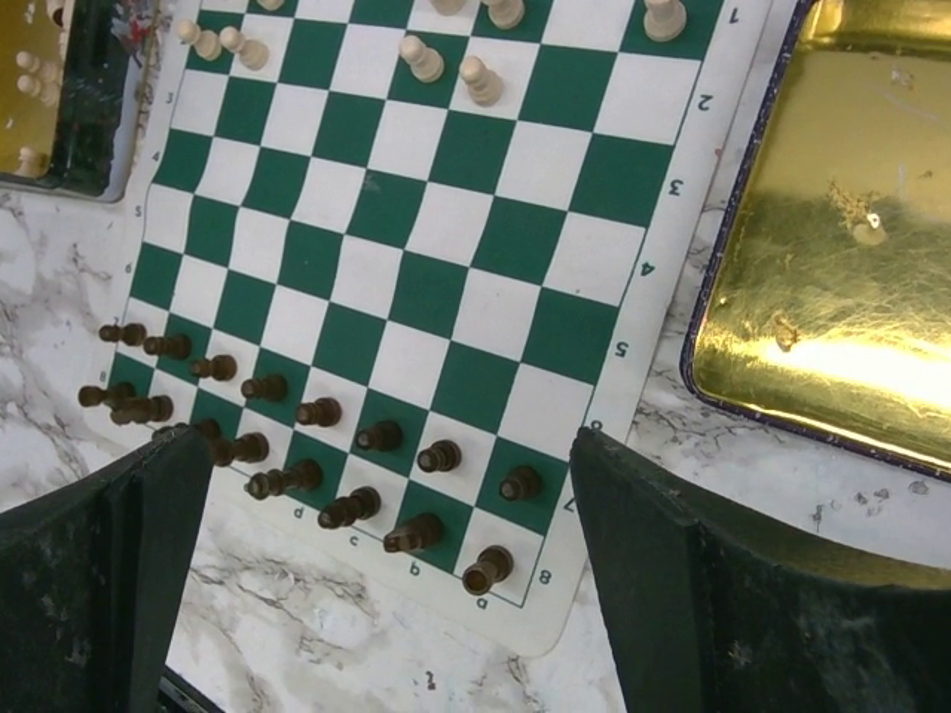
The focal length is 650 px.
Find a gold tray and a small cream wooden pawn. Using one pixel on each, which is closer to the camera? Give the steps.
Gold tray: pixel (862, 340), depth ~ 24.7 cm
Small cream wooden pawn: pixel (425, 60), depth ~ 31.4 cm
Compare the depths: 24.7 < 31.4
Closer to the camera: gold tray
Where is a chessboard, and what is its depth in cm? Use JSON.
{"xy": [412, 222], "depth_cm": 33.1}
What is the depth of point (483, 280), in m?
0.32
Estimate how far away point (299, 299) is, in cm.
36.0
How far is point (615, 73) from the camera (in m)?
0.29
